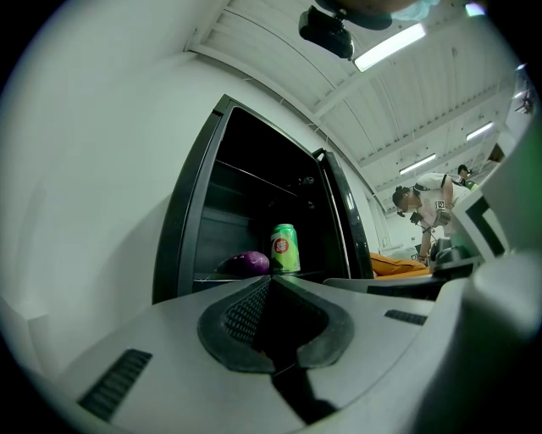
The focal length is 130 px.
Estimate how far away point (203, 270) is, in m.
0.35
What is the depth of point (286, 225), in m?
0.30
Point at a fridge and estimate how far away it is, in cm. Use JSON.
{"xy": [255, 190], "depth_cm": 51.0}
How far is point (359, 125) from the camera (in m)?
1.82
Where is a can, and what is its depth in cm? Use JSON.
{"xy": [284, 249], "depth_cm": 27.4}
